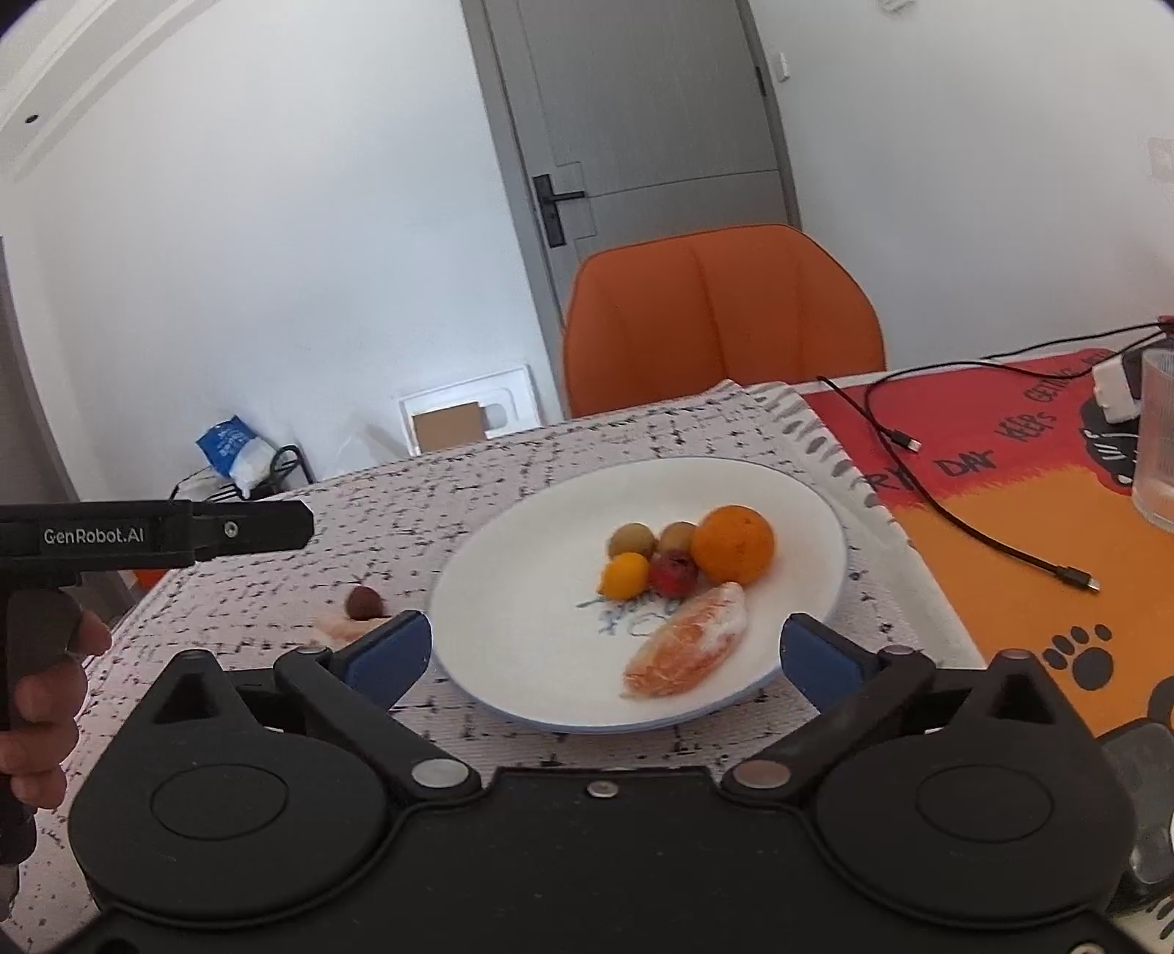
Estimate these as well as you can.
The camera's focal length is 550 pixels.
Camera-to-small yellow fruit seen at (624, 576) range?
Approximately 0.278m.
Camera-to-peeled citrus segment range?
Approximately 0.218m.
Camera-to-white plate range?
Approximately 0.259m.
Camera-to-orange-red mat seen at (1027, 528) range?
Approximately 0.259m.
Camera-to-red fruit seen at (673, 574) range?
Approximately 0.269m.
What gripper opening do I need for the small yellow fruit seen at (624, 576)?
Approximately 0.024m.
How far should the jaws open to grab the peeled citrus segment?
Approximately 0.030m.
